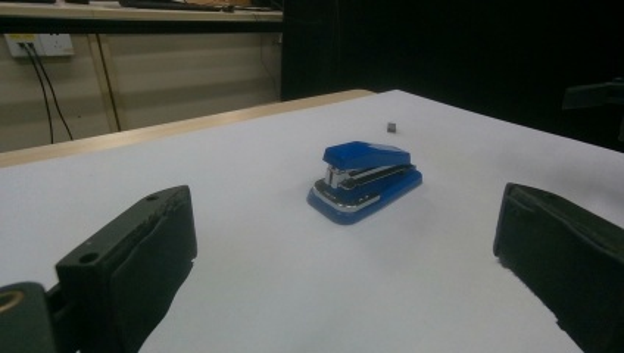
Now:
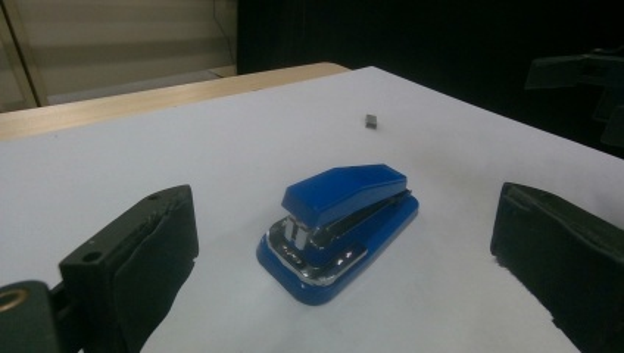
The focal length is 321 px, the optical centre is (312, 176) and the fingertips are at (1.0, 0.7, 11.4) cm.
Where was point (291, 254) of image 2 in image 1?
[329, 195]
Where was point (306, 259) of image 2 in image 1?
[339, 197]
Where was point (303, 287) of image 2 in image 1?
[337, 213]
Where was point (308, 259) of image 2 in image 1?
[340, 197]
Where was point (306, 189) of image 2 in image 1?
[337, 148]
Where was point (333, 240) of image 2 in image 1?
[356, 186]
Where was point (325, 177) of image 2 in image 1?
[349, 145]
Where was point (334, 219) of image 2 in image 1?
[356, 171]
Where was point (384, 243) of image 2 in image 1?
[394, 195]
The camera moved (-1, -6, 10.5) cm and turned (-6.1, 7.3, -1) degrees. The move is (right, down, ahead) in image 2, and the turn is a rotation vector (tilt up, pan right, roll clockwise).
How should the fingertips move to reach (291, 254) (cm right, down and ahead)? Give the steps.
Match in image 1: (329, 195)
Lens distortion: small
With the camera's turn undone = (329, 195) rotated by (6.1, -7.3, 1) degrees = (288, 161)
Disparity in y = 161 - 254 = -93 px
Pixels from centre = 161 - 176 = -15 px
Depth = (focal length * move down - pixels from centre * move ahead) / disparity = (321 * (-6) - (-15) * 10.5) / (-93) = (-1926 - (-157.5)) / (-93) = -1768.5 / (-93) = 19.0 cm
Right of the camera = (x - centre x) * depth / focal length = (291 - 312) * 19.0 / 321 = -1.2 cm
Down from the camera = (y - centre y) * depth / focal length = (254 - 176) * 19.0 / 321 = 4.6 cm
From the fingertips = (right, down, depth) - fingertips = (-1.2, 4.6, 19.0) - (1.0, 0.7, 11.4) = (-2.2, 3.9, 7.6) cm
Between the fingers? no
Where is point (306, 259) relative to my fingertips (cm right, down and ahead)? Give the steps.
Match in image 1: (339, 197)
Lens distortion: small
With the camera's turn undone = (339, 197) rotated by (6.1, -7.3, 1) degrees = (298, 163)
Disparity in y = 163 - 259 = -96 px
Pixels from centre = 163 - 176 = -13 px
Depth = (focal length * move down - pixels from centre * move ahead) / disparity = (321 * (-6) - (-13) * 10.5) / (-96) = (-1926 - (-136.5)) / (-96) = -1789.5 / (-96) = 18.6 cm
Right of the camera = (x - centre x) * depth / focal length = (306 - 312) * 18.6 / 321 = -0.3 cm
Down from the camera = (y - centre y) * depth / focal length = (259 - 176) * 18.6 / 321 = 4.8 cm
From the fingertips = (right, down, depth) - fingertips = (-0.3, 4.8, 18.6) - (1.0, 0.7, 11.4) = (-1.3, 4.1, 7.2) cm
Between the fingers? no
